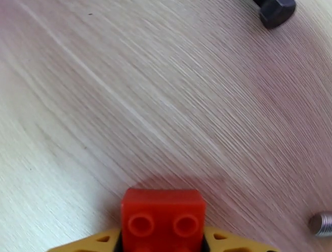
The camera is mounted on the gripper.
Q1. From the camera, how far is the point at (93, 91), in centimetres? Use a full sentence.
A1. In this image, the depth of the point at (93, 91) is roughly 9 cm.

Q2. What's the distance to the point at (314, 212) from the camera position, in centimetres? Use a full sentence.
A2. The point at (314, 212) is at a depth of 10 cm.

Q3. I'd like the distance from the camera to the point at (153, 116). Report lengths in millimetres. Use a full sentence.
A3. The point at (153, 116) has a depth from the camera of 92 mm.

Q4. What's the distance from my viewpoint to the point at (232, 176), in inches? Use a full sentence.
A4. Along the camera's viewing axis, the point at (232, 176) is 4 in out.

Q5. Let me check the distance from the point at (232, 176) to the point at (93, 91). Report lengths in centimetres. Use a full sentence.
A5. Measured in 3D, the distance from the point at (232, 176) to the point at (93, 91) is 7 cm.

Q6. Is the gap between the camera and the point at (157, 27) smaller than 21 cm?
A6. Yes.

